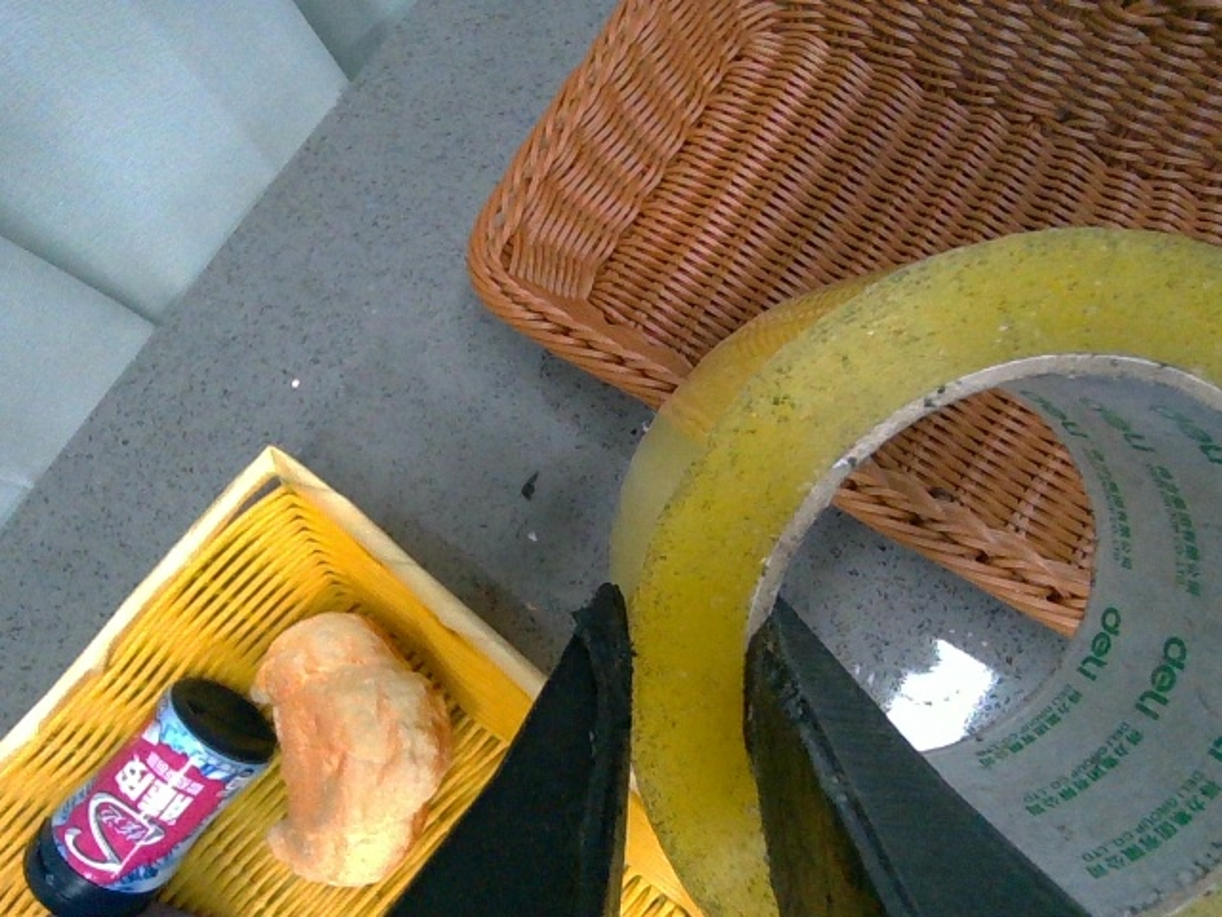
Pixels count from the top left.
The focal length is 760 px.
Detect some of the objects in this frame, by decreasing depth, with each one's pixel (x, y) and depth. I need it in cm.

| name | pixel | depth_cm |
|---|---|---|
| brown wicker basket | [707, 165] | 34.7 |
| yellow plastic basket | [279, 549] | 30.0 |
| black and pink can | [125, 833] | 26.7 |
| bread roll | [363, 736] | 25.7 |

